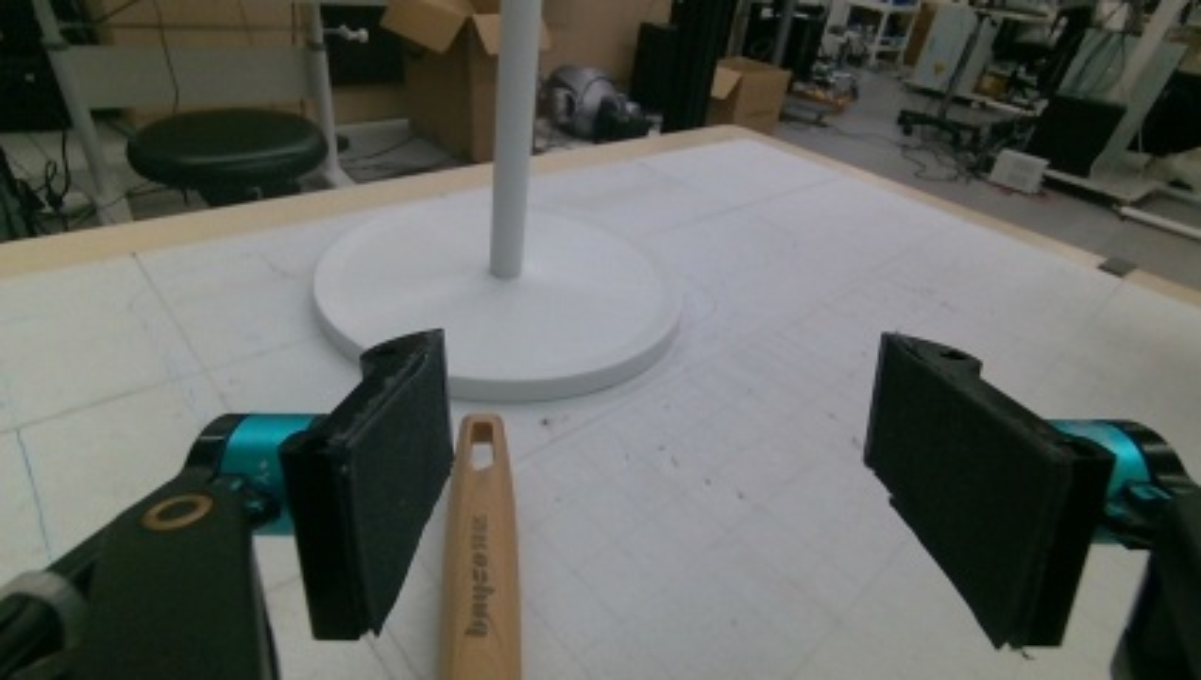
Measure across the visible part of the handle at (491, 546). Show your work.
Physical size ~ 2.2 cm
Edges: (446, 546), (516, 546)
Size in the image = 516 - 446 = 70 px
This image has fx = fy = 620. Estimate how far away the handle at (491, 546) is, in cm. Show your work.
Depth = focal length * physical size / size in the image = 620 * 2.2 / 70 = 19.5 cm
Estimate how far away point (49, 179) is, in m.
1.662
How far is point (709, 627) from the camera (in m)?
0.203
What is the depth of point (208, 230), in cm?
38.2
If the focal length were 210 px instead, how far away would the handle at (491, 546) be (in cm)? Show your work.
Depth = focal length * physical size / size in the image = 210 * 2.2 / 70 = 6.6 cm
